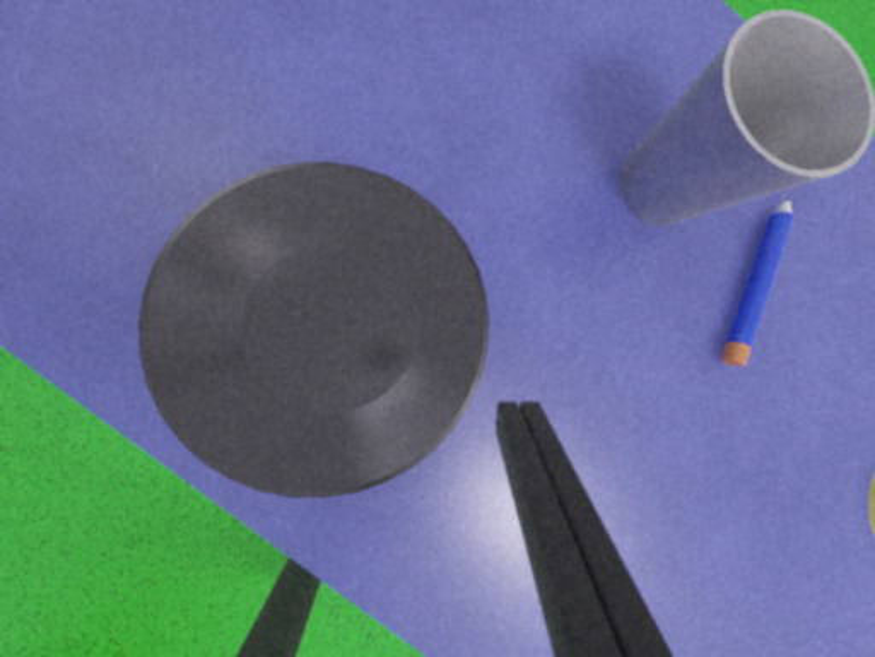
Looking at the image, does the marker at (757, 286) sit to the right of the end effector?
Yes.
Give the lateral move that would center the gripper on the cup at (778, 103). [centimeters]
Looks like 17 cm to the right.
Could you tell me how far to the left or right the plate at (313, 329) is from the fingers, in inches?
That's 4 in to the left.
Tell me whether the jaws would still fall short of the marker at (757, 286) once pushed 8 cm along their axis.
Yes.
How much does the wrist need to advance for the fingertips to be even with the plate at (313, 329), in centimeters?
Looks like 10 cm.
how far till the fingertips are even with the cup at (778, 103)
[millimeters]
About 133 mm along the axis.
